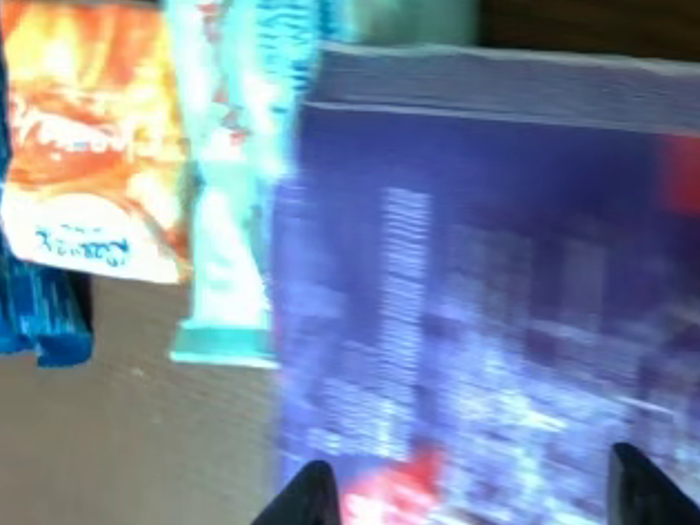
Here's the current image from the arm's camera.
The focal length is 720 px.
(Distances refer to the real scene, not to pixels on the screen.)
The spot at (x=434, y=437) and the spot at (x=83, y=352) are 16 cm apart.
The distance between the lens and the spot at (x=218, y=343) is 19 cm.
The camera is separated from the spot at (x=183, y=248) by 19 cm.
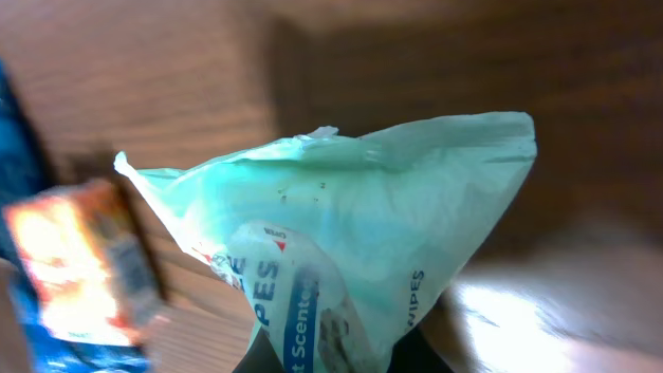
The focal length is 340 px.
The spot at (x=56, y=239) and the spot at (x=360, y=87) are 15 cm apart.
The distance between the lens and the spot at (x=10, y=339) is 34 cm.
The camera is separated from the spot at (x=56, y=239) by 15 cm.
